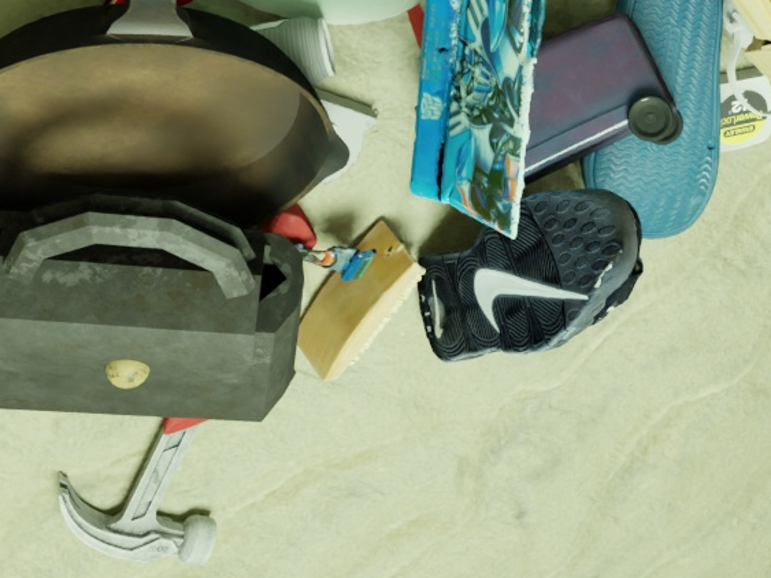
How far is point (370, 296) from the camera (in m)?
0.905
